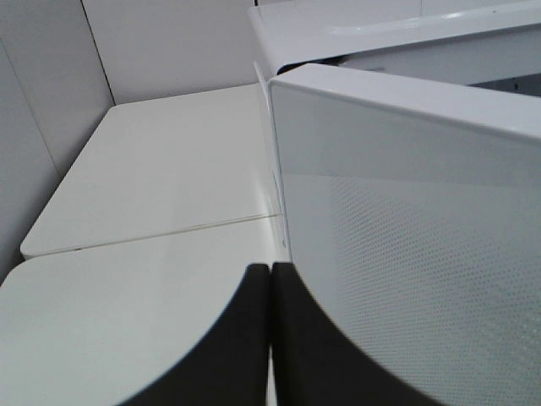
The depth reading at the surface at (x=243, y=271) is 18.2 inches.
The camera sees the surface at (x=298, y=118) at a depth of 7.7 inches.
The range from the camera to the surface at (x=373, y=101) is 6.2 inches.
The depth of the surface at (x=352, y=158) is 7.0 inches.
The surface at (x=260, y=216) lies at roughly 21.6 inches from the camera.
